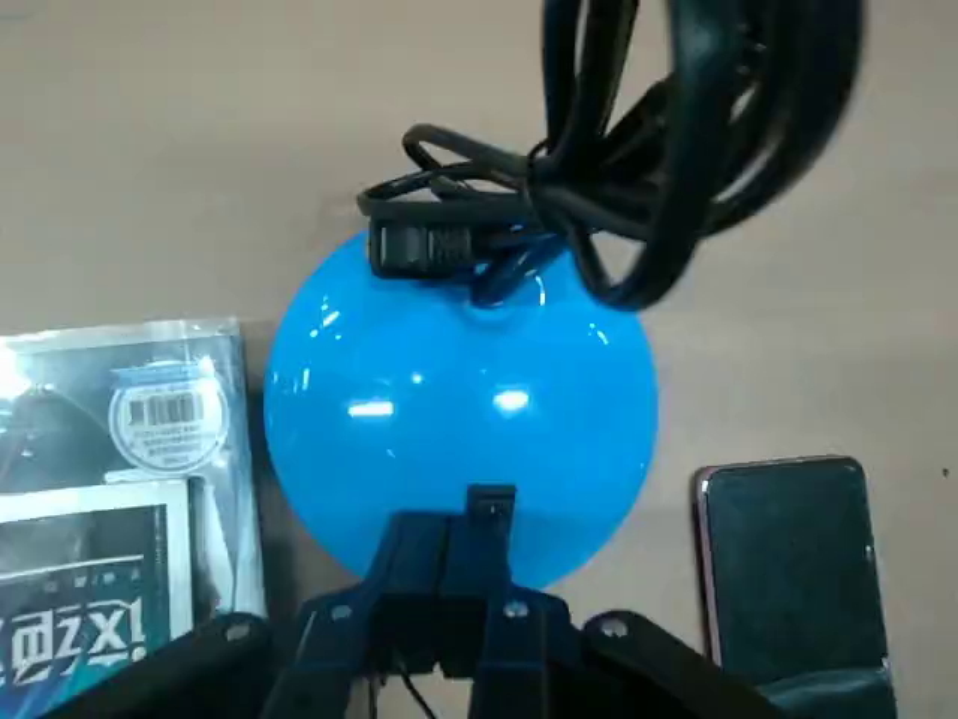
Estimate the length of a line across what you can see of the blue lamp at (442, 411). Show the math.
Real span: about 13.6 cm
Edges: (265, 394), (654, 433)
Apparent span = sqrt((654 - 265)^2 + (433 - 394)^2) = 391 px
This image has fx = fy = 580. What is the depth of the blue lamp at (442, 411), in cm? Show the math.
Distance from the camera = focal length * real span / apparent span = 580 * 13.6 / 391 = 20.2 cm
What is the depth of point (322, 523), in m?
0.186
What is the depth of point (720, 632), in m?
0.213
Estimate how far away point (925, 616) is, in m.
0.239
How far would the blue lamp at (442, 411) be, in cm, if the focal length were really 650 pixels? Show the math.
Distance from the camera = focal length * real span / apparent span = 650 * 13.6 / 391 = 22.6 cm
